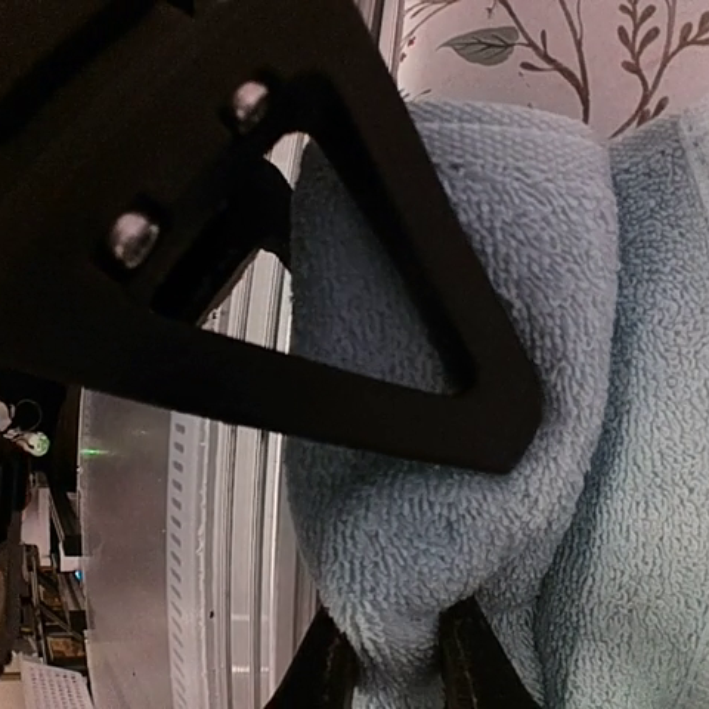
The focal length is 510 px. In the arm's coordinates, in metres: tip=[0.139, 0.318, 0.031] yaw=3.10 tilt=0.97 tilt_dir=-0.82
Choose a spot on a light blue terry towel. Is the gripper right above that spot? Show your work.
Light blue terry towel: at (687, 370)
Spot straight below the gripper: (481, 580)
Gap right in the picture ≈ 0.051 m
Gap up in the picture ≈ 0.045 m
Picture right, in the arm's axes = (cos(yaw), sin(yaw)) = (cos(3.10), sin(3.10)) = (-0.999, 0.042)
Picture up, in the arm's axes = (-sin(yaw), cos(yaw)) = (-0.042, -0.999)
Move = gap right · picture right + gap up · picture up = 0.051 · (-0.999, 0.042) + 0.045 · (-0.042, -0.999) = (-0.053, -0.043) m
Goal = tip + move = (0.139, 0.318) + (-0.053, -0.043) = (0.086, 0.275) m
Length of the move = √((-0.053)² + (-0.043)²) = 0.068 m
Lined up (within 0.02 m)? 0.068 ≥ 0.02, so no
